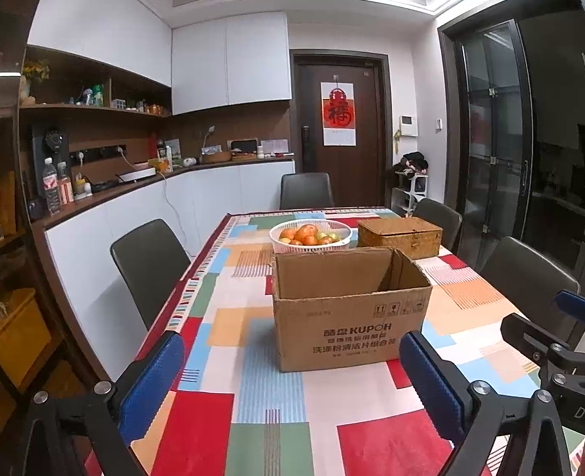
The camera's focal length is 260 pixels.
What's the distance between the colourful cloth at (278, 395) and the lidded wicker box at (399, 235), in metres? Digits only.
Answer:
0.55
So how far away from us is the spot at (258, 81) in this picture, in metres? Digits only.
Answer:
1.84
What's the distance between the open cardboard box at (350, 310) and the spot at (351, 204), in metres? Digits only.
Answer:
2.51
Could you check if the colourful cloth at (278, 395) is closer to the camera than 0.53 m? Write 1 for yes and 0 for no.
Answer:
1
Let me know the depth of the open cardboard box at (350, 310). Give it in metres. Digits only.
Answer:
0.34
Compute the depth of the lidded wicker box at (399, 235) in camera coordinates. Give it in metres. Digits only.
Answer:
0.71
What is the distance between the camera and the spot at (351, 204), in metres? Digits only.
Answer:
2.74
